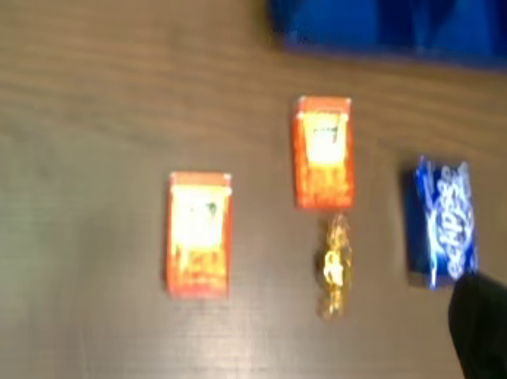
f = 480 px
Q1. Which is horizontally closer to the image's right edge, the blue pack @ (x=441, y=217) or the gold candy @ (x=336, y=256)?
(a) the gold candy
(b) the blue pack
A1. (b)

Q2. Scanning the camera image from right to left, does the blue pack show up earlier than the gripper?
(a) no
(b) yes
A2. (b)

